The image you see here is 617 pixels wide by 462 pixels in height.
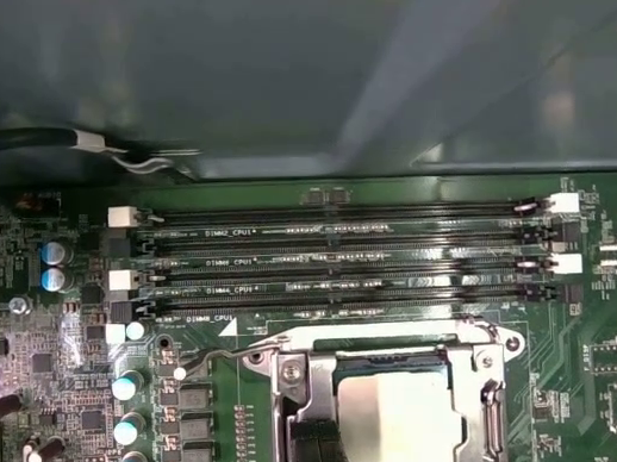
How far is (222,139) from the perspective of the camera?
0.451ft

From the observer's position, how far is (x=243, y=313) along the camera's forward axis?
0.166m

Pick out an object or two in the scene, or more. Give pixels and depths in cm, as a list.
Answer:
- cpu (403, 413): 16.1 cm

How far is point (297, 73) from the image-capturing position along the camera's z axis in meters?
0.093

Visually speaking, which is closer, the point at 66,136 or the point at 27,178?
the point at 66,136

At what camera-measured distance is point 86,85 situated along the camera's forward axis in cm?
9.4

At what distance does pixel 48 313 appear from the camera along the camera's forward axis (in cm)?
16.0

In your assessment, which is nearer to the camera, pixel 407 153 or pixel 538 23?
pixel 538 23

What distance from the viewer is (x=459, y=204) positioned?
0.175 meters

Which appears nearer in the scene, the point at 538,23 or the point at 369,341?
the point at 538,23

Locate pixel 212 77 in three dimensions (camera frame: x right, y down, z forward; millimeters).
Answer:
(-19, -30, 94)

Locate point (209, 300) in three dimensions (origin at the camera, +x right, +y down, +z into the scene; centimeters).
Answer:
(-3.5, 2.5, 16.5)

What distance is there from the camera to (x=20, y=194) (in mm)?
162

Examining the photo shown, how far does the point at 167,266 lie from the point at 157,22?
103mm

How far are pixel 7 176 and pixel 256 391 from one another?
0.352 feet

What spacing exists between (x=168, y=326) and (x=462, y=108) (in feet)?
0.384

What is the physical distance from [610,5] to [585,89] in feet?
0.118

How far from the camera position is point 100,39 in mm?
77
